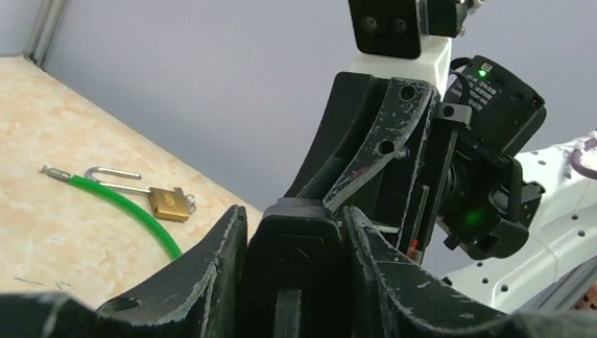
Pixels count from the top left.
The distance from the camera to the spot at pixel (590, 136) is 42.4 centimetres.
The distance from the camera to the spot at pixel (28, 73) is 70.6 centimetres.
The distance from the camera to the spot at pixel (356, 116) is 22.6 centimetres.
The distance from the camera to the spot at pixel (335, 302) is 10.7 centimetres.
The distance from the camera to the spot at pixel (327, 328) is 10.5 centimetres.
